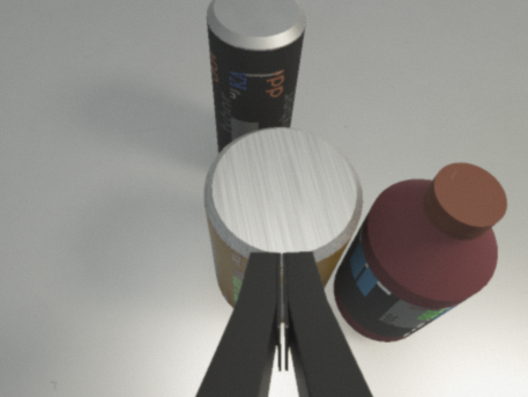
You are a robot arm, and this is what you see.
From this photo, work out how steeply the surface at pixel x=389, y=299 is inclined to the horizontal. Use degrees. 90
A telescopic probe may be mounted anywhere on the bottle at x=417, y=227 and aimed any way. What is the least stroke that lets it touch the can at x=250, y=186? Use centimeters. 0.6
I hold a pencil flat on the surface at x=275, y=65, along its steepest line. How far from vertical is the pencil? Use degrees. 0
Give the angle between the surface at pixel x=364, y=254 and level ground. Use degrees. 90
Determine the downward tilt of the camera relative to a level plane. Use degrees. 61
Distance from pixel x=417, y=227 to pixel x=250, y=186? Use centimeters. 7.6
